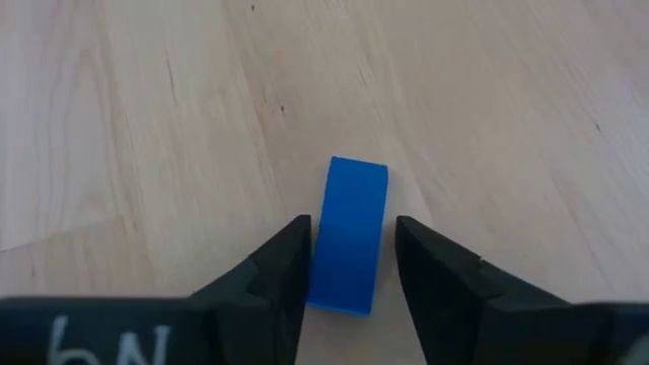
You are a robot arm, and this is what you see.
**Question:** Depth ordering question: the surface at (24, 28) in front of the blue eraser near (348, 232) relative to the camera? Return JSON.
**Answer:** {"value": false}

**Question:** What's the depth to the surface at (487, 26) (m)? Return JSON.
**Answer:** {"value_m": 0.129}

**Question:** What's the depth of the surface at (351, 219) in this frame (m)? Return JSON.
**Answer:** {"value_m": 0.102}

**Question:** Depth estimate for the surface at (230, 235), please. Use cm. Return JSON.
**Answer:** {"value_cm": 10.7}

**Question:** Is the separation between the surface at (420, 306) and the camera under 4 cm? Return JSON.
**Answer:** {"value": false}

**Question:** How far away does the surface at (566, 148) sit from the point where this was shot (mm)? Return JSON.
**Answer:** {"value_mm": 116}

